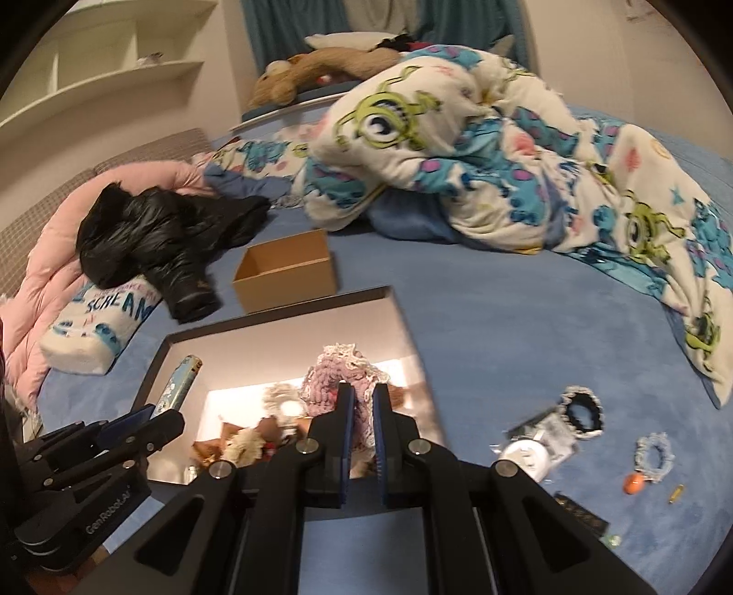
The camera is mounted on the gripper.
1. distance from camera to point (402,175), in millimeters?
The z-distance from the camera to point (402,175) is 519 millimeters.
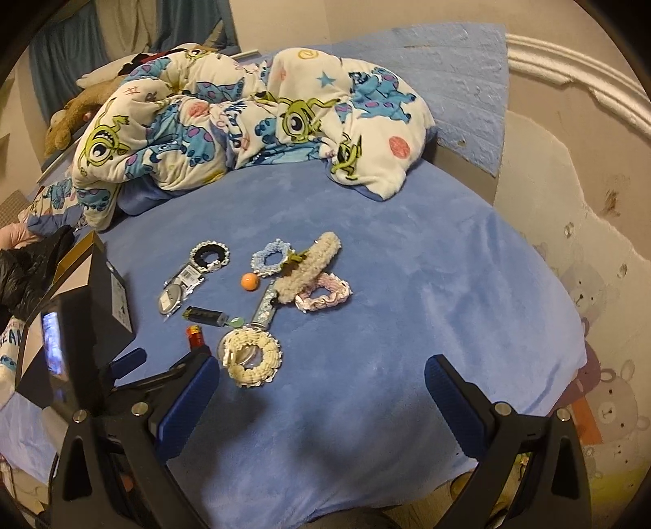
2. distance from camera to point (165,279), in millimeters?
The z-distance from the camera to point (165,279) is 405 millimeters.
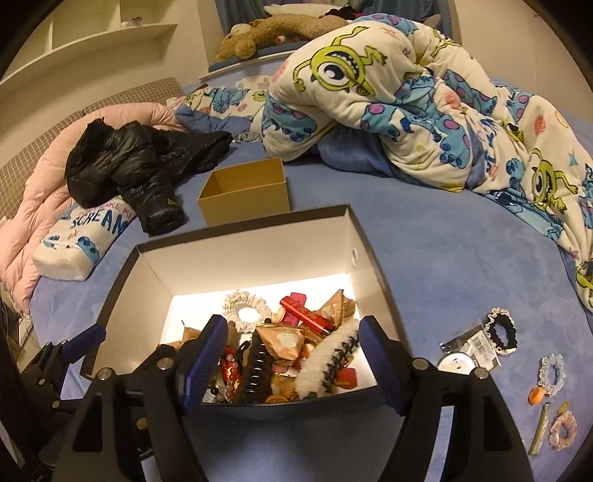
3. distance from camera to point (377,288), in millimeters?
The z-distance from the camera to point (377,288) is 193 millimeters.
